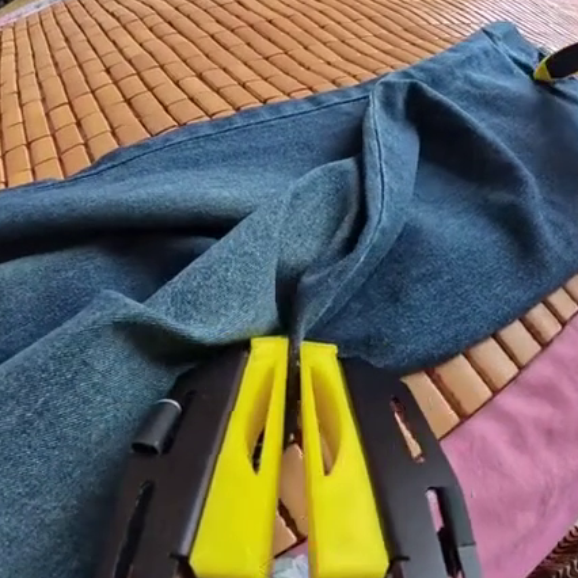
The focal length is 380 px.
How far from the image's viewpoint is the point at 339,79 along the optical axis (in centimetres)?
38.2

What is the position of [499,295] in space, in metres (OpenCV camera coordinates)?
(0.140, 0.001, 0.232)

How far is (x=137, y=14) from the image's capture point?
49.9cm

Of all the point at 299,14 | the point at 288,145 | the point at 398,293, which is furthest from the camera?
the point at 299,14

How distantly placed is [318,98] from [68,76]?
31.9 centimetres

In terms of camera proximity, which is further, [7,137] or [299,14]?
[299,14]

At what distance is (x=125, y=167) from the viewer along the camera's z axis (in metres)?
0.283

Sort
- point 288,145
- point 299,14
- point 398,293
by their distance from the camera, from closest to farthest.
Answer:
point 398,293, point 288,145, point 299,14

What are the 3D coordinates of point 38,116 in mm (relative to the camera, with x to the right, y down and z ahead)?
(-278, -201, 356)

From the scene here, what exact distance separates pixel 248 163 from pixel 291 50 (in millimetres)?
234

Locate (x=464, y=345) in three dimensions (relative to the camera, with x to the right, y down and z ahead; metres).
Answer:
(0.107, 0.032, 0.216)

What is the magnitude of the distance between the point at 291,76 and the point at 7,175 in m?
0.306

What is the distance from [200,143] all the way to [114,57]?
26.1 centimetres

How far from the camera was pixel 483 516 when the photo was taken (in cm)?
17.3

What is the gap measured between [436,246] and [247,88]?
0.869 ft

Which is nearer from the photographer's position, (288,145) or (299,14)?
(288,145)

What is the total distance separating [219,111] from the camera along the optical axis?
0.346 metres

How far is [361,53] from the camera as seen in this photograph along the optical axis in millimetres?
428

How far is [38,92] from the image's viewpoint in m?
0.384

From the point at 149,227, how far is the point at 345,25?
442 millimetres

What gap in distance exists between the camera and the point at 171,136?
305 millimetres

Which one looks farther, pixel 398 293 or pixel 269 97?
pixel 269 97

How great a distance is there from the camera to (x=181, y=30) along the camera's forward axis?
456 millimetres
